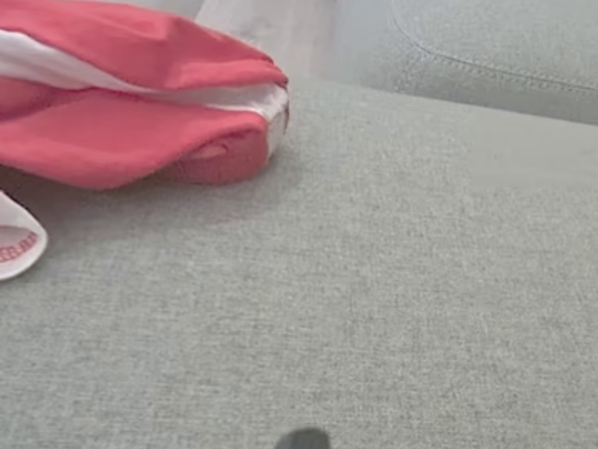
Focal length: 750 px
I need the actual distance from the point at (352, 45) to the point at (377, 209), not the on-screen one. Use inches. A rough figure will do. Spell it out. Nineteen inches
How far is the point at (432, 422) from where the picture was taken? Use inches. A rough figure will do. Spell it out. Eight inches
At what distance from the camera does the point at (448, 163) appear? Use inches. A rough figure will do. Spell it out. Fourteen inches
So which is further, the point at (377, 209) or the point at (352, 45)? The point at (352, 45)
